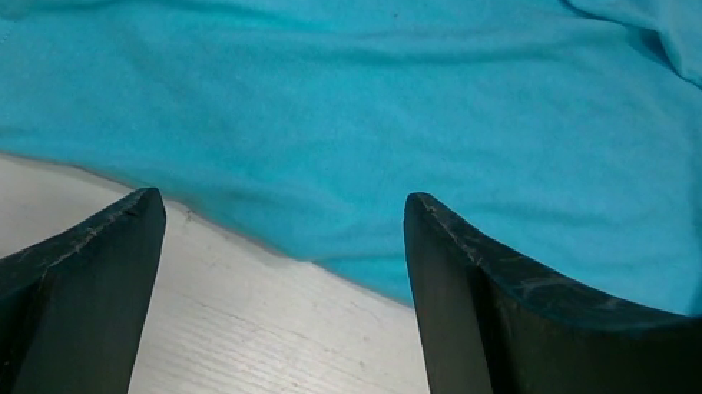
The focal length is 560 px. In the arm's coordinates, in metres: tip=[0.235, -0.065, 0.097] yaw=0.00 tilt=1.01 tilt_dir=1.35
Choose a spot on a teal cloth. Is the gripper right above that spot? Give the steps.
Teal cloth: pixel (301, 10)
Going straight down, the gripper lands at: (222, 199)
Gap right in the image ≈ 0.033 m
Gap up in the image ≈ 0.081 m
Image right, in the arm's axes = (cos(yaw), sin(yaw)) = (cos(0.00), sin(0.00)) = (1.000, 0.000)
Image up, in the arm's axes = (-sin(yaw), cos(yaw)) = (0.000, 1.000)
Move = gap right × image right + gap up × image up = 0.033 × (1.000, 0.000) + 0.081 × (0.000, 1.000) = (0.033, 0.081) m
Target = tip + move = (0.235, -0.065) + (0.033, 0.081) = (0.268, 0.016) m
Distance to move = √(0.033² + 0.081²) = 0.087 m
Lined up (within 0.02 m)? 0.087 ≥ 0.02, so no
